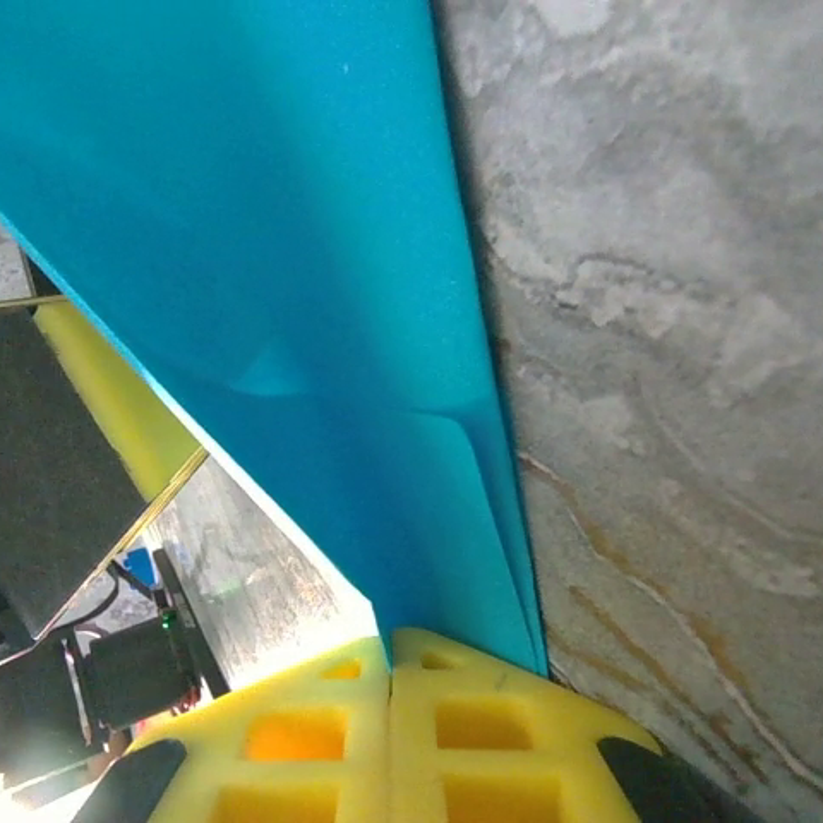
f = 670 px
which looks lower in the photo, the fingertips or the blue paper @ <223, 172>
the fingertips
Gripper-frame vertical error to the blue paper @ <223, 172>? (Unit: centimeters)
up 6.4 cm
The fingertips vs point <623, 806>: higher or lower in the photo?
higher
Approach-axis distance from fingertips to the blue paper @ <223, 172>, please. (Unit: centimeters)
1.5 cm
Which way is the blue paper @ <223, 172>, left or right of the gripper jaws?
left
